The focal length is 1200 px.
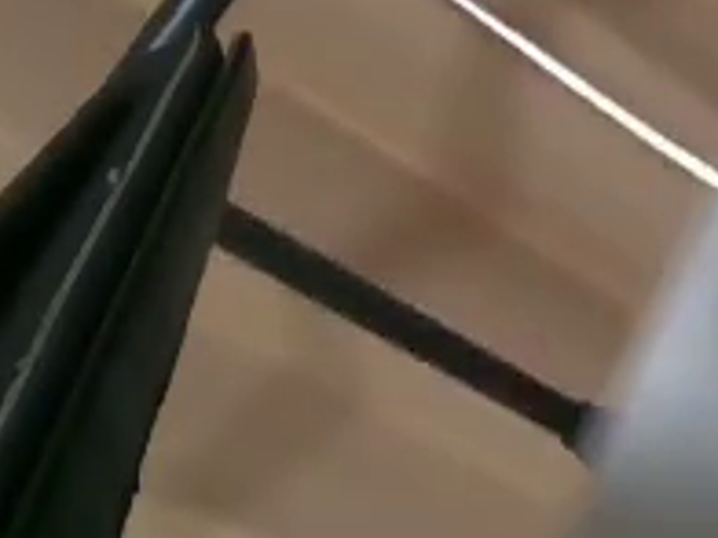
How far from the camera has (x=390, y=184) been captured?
2.583 feet

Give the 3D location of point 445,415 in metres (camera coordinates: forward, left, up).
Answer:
(0.854, -0.062, -0.100)

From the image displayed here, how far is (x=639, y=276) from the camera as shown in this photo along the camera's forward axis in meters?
0.861

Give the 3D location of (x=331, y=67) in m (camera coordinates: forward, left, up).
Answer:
(0.748, 0.016, 0.126)

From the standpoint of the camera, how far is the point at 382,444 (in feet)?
2.833

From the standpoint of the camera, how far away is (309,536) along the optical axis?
87.7 cm

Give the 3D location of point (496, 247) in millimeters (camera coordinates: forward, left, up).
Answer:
(824, -94, 16)

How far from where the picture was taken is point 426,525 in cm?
89.9

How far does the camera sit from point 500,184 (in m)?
0.805

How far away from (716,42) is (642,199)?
0.123 meters

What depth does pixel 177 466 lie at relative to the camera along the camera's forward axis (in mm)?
833

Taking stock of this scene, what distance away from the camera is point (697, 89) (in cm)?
80.2

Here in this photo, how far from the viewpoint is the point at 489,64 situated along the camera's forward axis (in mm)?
764
